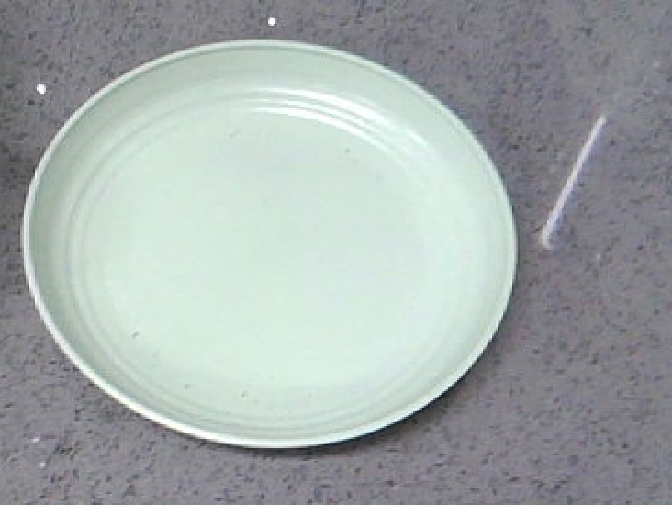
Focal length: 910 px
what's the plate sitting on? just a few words a speckled grey surface
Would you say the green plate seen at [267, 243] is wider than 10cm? yes
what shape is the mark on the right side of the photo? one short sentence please it's a thin, straight line running at a slant.
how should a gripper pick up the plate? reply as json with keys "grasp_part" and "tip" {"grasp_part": "rim", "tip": "pinch the raised edge from above with one finger inside and one outside, and lift slowly so it doesn't tilt"}
